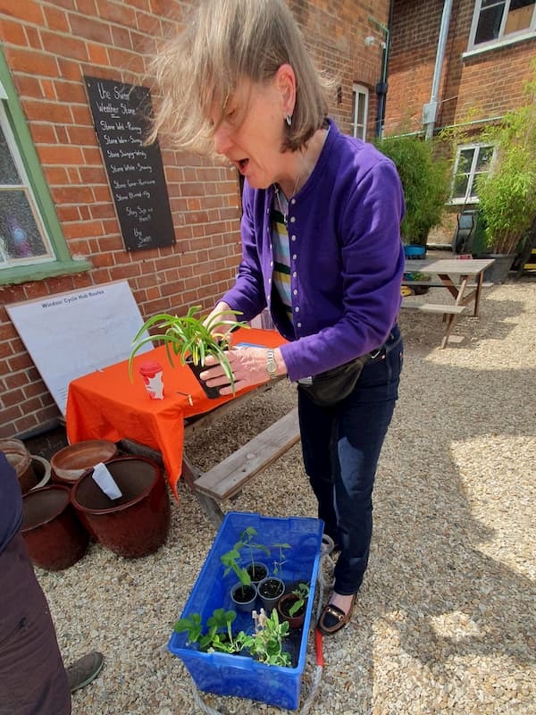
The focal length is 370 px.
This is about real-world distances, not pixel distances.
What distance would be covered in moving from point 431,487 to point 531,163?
6369 millimetres

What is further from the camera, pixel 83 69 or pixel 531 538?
pixel 83 69

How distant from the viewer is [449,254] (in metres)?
8.78

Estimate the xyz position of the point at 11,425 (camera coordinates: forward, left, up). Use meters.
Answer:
(2.49, 1.73, -0.46)

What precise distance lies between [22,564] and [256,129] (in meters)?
1.34

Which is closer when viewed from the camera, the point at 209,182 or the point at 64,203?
the point at 64,203

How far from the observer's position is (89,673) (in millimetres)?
1544

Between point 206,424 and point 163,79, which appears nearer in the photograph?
point 163,79

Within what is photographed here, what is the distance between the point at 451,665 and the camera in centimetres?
150

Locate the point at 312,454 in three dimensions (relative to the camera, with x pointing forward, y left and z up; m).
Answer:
(1.65, -0.20, -0.43)

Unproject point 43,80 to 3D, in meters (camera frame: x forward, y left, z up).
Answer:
(2.30, 1.40, 1.73)

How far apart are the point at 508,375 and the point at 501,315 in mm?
2020

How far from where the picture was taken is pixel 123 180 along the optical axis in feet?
9.18

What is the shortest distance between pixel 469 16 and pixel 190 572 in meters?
11.4

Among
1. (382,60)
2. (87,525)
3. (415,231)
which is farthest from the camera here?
(415,231)

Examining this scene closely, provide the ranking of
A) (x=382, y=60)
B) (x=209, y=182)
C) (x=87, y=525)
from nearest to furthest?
(x=87, y=525), (x=209, y=182), (x=382, y=60)

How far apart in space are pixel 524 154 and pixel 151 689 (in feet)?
26.9

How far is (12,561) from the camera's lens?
100 centimetres

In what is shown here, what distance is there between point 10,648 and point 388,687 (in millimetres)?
1346

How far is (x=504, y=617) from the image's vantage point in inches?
65.2

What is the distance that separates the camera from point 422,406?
3.40 meters

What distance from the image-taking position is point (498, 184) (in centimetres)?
637

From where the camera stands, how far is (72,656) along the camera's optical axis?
65.2 inches
